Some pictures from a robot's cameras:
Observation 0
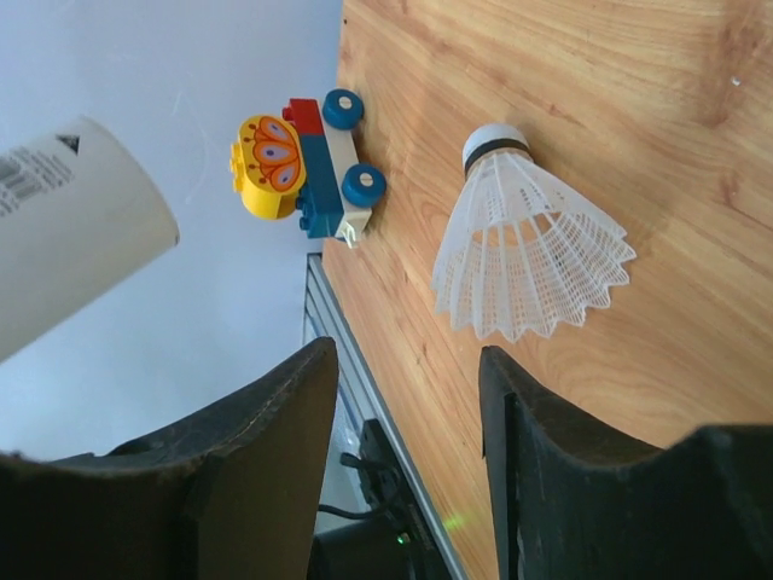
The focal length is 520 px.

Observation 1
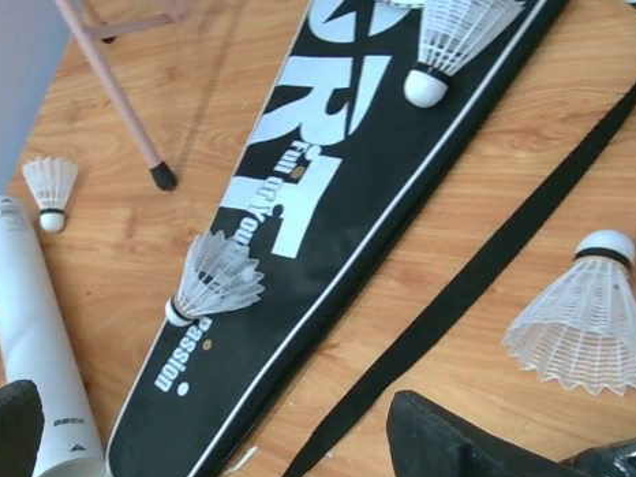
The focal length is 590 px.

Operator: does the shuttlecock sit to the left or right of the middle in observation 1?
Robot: right
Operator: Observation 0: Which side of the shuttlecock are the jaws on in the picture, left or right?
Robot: left
